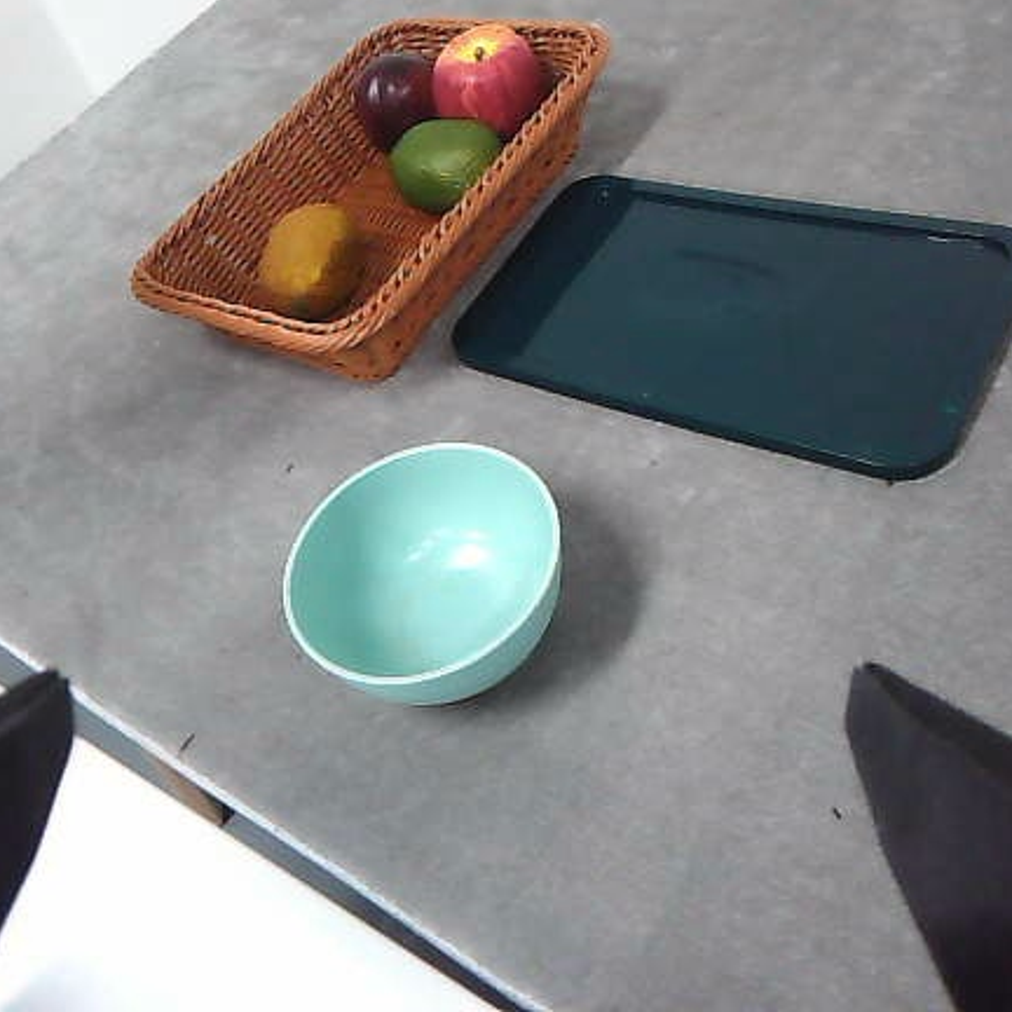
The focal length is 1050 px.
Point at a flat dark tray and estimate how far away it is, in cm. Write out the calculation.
Location: (748, 315)
Edges: (517, 246), (999, 366)
Span in the image = sqrt((999 - 517)**2 + (366 - 246)**2) = 497 px
Real span ~ 27.0 cm
Distance = focal length * real span / span in the image = 1050 * 27.0 / 497 = 57.0 cm
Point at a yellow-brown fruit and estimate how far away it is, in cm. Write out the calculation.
Location: (308, 254)
Edges: (261, 261), (361, 261)
Span in the image = 361 - 261 = 100 px
Real span ~ 6.1 cm
Distance = focal length * real span / span in the image = 1050 * 6.1 / 100 = 64.0 cm
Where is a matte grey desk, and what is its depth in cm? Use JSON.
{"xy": [1001, 593], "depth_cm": 41.0}
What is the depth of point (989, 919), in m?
0.095
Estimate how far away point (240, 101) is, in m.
0.867
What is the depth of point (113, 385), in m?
0.665
